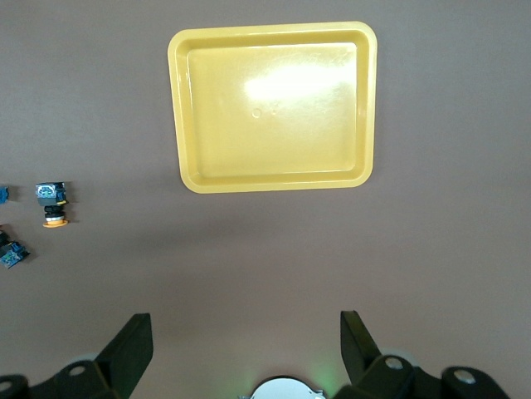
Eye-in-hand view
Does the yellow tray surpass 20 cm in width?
Yep
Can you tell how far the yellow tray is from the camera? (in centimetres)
About 54.8 cm
